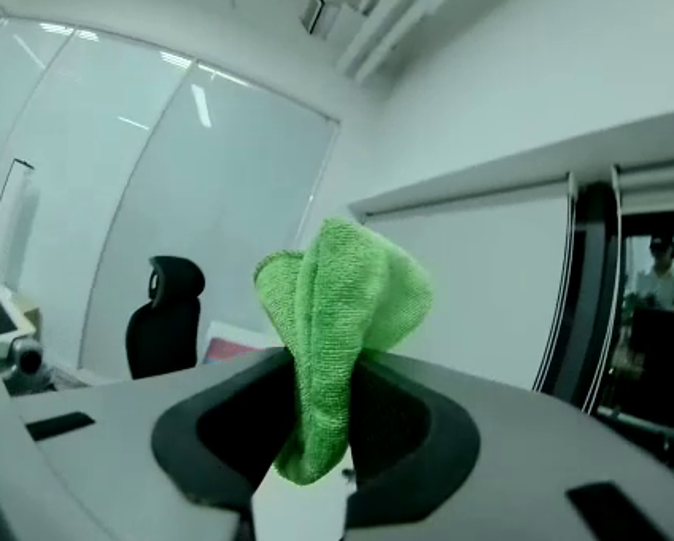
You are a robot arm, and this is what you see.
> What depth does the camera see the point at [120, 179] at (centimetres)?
108.4 centimetres or so.
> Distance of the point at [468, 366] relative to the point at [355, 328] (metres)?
That's roughly 0.834 metres.
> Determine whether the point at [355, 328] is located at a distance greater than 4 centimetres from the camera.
yes
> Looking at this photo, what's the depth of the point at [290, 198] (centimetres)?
Approximately 152.5 centimetres.
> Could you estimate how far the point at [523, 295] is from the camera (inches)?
Roughly 25.3 inches.
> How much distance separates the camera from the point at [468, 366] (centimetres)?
Maybe 74.4 centimetres.
